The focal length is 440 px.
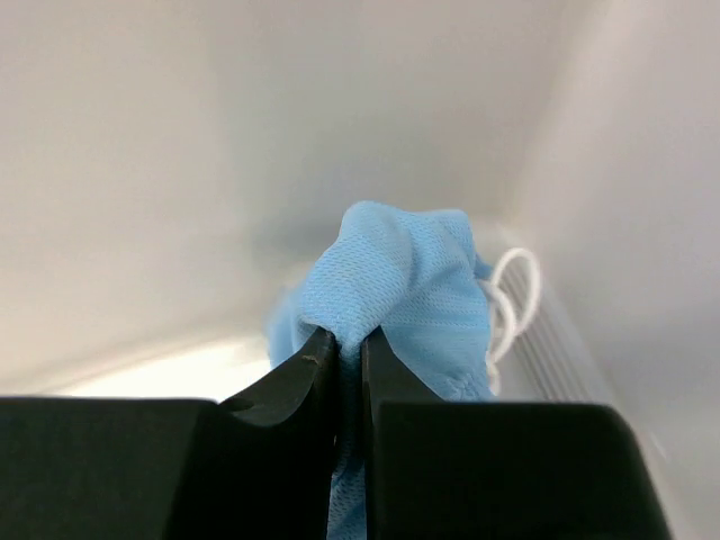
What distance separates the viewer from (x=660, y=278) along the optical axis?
320 millimetres

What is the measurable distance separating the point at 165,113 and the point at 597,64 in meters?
0.301

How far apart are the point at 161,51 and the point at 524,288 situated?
0.413 metres

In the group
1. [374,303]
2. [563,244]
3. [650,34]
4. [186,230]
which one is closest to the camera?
[374,303]

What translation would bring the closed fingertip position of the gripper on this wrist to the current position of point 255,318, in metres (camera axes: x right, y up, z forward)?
(-0.130, -0.043, 0.375)

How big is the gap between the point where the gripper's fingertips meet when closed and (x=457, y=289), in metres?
0.038

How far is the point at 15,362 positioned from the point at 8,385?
55 millimetres

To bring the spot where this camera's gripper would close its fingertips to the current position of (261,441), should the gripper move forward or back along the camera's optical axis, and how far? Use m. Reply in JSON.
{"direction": "back", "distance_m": 0.103}

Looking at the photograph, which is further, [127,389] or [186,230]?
[127,389]

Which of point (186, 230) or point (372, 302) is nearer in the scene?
point (372, 302)

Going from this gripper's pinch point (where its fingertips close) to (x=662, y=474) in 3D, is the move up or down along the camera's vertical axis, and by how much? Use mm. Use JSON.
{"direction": "down", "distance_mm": 159}

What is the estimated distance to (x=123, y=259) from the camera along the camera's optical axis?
0.353 m

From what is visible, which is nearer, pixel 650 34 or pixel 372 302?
pixel 372 302

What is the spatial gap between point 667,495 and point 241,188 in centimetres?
43.5

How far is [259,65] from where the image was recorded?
251 mm

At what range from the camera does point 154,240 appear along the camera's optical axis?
0.346 metres

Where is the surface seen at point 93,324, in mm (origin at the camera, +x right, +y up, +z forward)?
(-265, -55, 419)

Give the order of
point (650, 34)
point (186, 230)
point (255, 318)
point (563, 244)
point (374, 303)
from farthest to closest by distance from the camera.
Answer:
1. point (255, 318)
2. point (563, 244)
3. point (186, 230)
4. point (650, 34)
5. point (374, 303)

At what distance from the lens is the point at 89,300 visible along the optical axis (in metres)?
0.384

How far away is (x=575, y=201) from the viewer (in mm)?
395

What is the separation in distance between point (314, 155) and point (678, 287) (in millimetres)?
277

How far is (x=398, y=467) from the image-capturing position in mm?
31

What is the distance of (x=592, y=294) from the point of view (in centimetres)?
40.6

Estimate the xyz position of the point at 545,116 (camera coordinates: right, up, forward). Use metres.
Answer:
(0.151, 0.130, 0.379)

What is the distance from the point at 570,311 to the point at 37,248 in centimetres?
46.5

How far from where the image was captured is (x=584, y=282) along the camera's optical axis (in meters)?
0.414

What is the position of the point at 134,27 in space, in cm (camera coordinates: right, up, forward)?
(-11.5, 11.6, 21.2)
